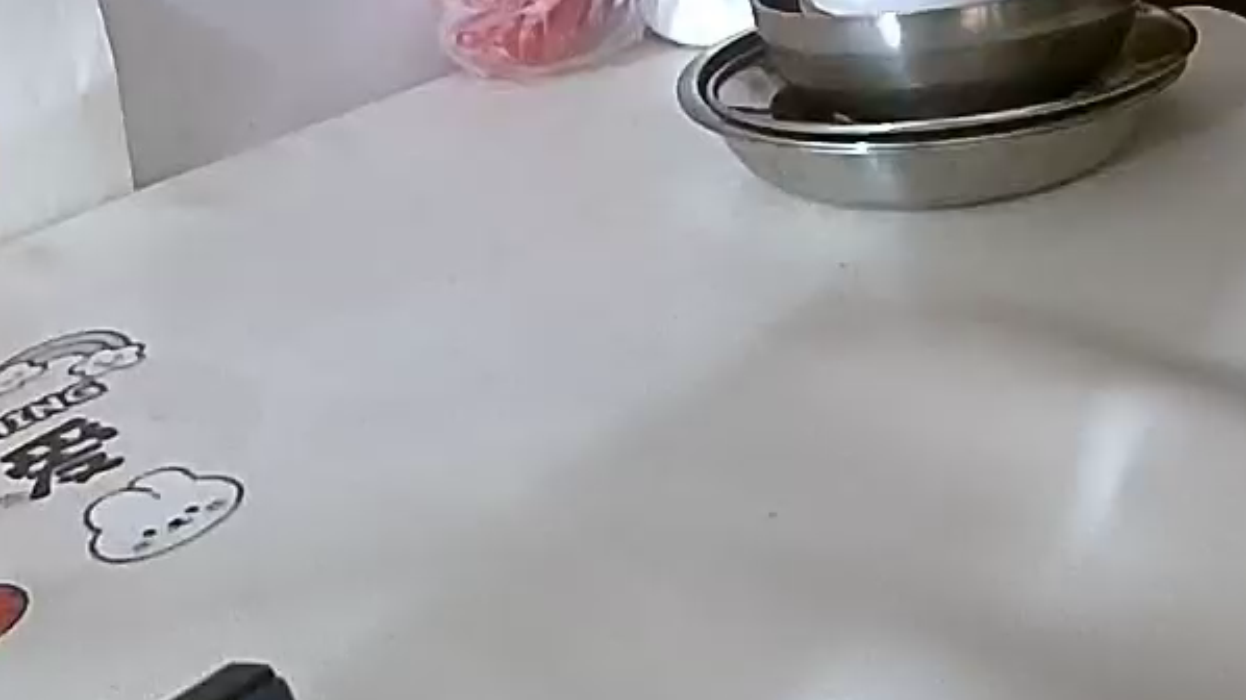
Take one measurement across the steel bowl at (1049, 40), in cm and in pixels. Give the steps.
Physical span: about 11.4 cm
Opposite edges: (774, 58), (1137, 7)
Apparent span = sqrt((1137 - 774)^2 + (58 - 7)^2) = 367 px
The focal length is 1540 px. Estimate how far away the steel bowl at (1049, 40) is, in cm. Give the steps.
Distance from the camera = focal length * physical span / apparent span = 1540 * 11.4 / 367 = 47.8 cm
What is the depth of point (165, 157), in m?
0.59
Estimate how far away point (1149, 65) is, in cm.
45.9
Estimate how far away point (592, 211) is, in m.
0.49
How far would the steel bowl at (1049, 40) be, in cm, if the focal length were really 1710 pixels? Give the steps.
Distance from the camera = focal length * physical span / apparent span = 1710 * 11.4 / 367 = 53.1 cm
